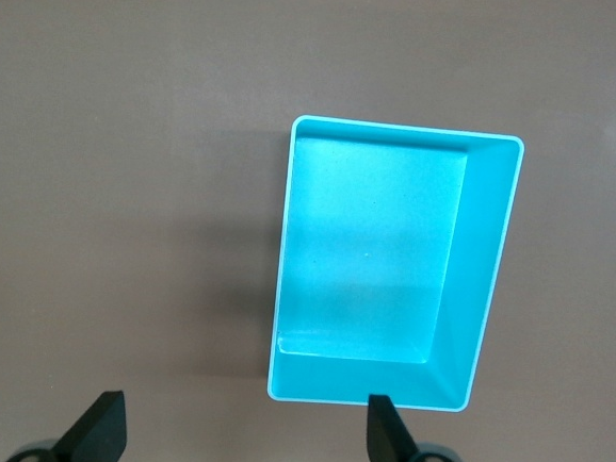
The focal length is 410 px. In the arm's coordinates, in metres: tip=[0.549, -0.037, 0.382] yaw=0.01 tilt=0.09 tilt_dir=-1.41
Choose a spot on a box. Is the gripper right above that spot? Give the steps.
Box: at (488, 265)
Spot straight below the gripper: (262, 242)
Gap right in the picture ≈ 0.255 m
Gap up in the picture ≈ -0.015 m
Picture right, in the arm's axes = (cos(yaw), sin(yaw)) = (cos(0.01), sin(0.01)) = (1.000, 0.010)
Picture up, in the arm's axes = (-sin(yaw), cos(yaw)) = (-0.010, 1.000)
Move = gap right × picture right + gap up × picture up = 0.255 × (1.000, 0.010) + (-0.015) × (-0.010, 1.000) = (0.255, -0.012) m
New position = tip + move = (0.549, -0.037) + (0.255, -0.012) = (0.804, -0.049) m
Length of the move = √(0.255² + (-0.012)²) = 0.255 m
Lined up (within 0.02 m)? 0.255 ≥ 0.02, so no
